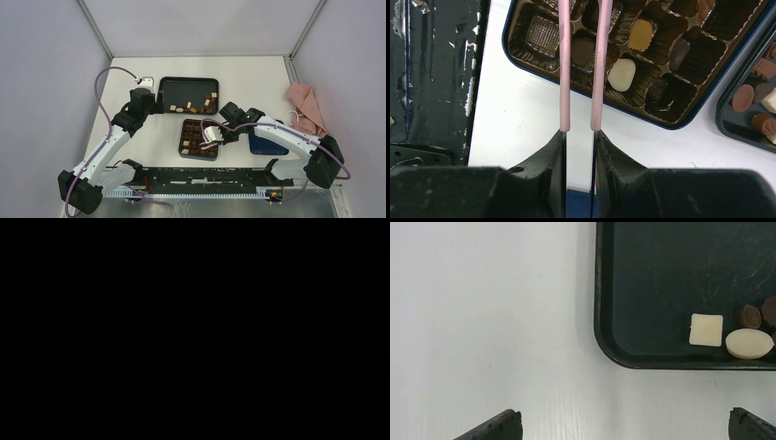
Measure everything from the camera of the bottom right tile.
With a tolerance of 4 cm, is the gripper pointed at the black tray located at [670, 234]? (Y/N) N
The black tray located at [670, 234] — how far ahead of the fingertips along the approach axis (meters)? The remaining forward travel before the fingers are even with the black tray located at [670, 234] is 0.234 m.
